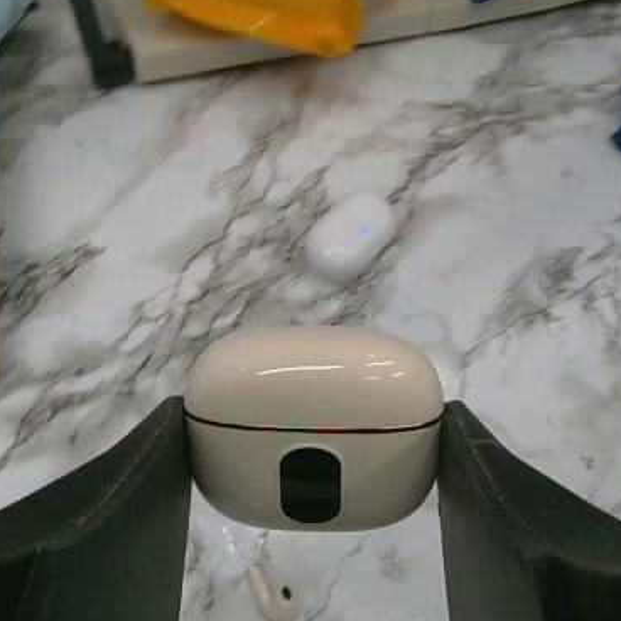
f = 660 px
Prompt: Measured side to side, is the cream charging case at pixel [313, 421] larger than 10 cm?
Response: no

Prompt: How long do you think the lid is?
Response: 5.0 cm

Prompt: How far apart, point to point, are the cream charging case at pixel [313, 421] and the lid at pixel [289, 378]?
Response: 0.9 cm

